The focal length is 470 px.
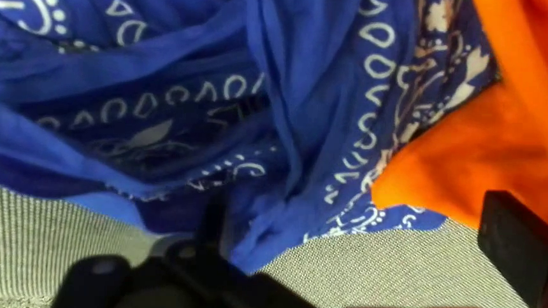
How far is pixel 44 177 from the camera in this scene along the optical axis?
0.135 m

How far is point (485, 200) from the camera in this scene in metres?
0.158

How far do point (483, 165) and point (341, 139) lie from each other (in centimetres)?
6.1

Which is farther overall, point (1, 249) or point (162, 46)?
point (1, 249)

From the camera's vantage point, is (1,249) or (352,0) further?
(1,249)

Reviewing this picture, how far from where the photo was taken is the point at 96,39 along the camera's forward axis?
0.123m

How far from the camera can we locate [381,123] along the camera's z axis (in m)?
0.148

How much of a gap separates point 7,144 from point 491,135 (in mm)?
154

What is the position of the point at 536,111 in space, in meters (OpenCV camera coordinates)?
(0.083, -0.014, 0.149)

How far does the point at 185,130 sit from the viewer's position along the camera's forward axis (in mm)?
143

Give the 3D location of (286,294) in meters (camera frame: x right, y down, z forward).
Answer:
(0.002, 0.028, 0.093)

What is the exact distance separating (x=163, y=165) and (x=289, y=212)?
4.5 cm

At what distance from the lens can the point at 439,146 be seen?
171mm

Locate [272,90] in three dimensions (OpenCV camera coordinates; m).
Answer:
(0.000, -0.017, 0.126)

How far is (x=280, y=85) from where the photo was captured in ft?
0.416

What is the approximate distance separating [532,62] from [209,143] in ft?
0.328

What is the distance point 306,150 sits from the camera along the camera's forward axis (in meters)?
0.144

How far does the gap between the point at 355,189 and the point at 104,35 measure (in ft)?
0.323

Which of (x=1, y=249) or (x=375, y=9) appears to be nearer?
(x=375, y=9)

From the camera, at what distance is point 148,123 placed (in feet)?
0.456

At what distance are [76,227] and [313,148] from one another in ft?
0.409
